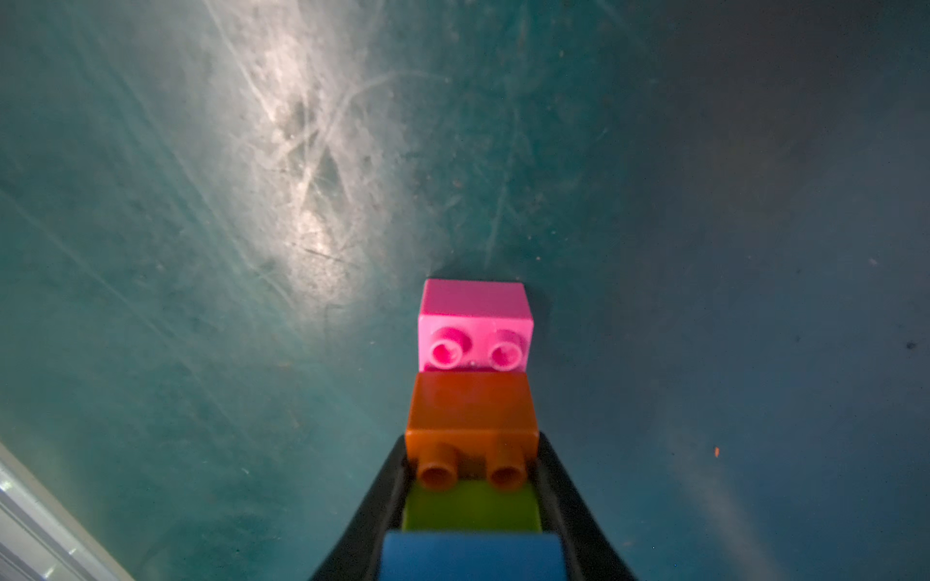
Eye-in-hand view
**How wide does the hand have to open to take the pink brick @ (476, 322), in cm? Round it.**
Around 3 centimeters, I'd say.

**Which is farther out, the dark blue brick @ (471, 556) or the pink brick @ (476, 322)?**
Farther: the pink brick

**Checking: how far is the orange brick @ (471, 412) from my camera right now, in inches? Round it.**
3 inches from the camera.

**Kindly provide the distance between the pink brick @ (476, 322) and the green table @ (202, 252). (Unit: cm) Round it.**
9 centimeters or so.

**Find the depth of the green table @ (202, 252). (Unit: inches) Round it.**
It's 4 inches away.

